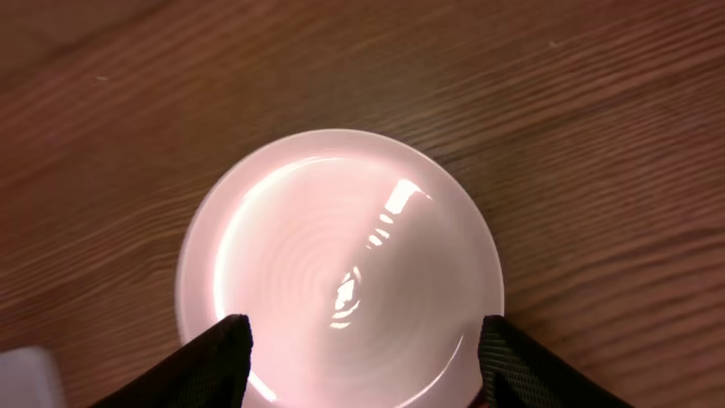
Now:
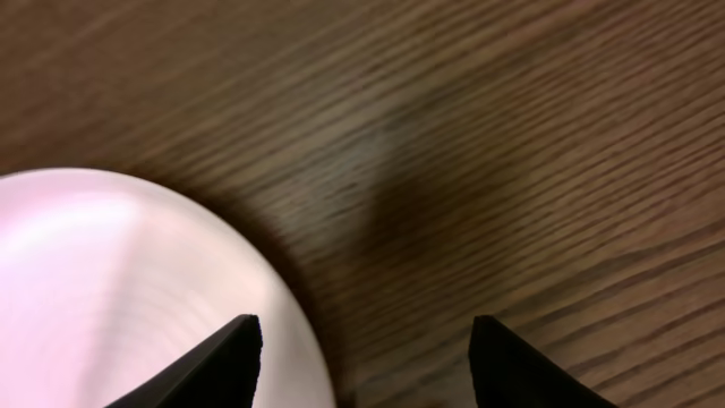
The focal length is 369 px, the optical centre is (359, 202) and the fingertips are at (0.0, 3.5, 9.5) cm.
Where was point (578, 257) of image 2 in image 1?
[667, 227]
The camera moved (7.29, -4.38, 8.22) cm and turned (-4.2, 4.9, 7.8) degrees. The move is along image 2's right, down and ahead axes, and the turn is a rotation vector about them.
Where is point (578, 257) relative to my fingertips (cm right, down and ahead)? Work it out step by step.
Same point in image 1: (667, 227)
Lens distortion: small
Corrected for the turn = (667, 227) rotated by (4.2, -4.9, -7.8) degrees = (616, 162)
Disparity in y = 162 - 257 = -95 px
Pixels from centre = 162 - 202 = -40 px
Depth = (focal length * move down - pixels from centre * move ahead) / disparity = (369 * (-4.38) - (-40) * 8.22) / (-95) = (-1616.22 - (-328.8)) / (-95) = -1287.42 / (-95) = 13.6 cm
Right of the camera = (x - centre x) * depth / focal length = (578 - 359) * 13.6 / 369 = 8.1 cm
Down from the camera = (y - centre y) * depth / focal length = (257 - 202) * 13.6 / 369 = 2.0 cm
From the fingertips = (right, down, depth) - fingertips = (8.1, 2.0, 13.6) - (0.0, 3.5, 9.5) = (8.1, -1.5, 4.1) cm
If I closed now, would that point be between the fingertips? no
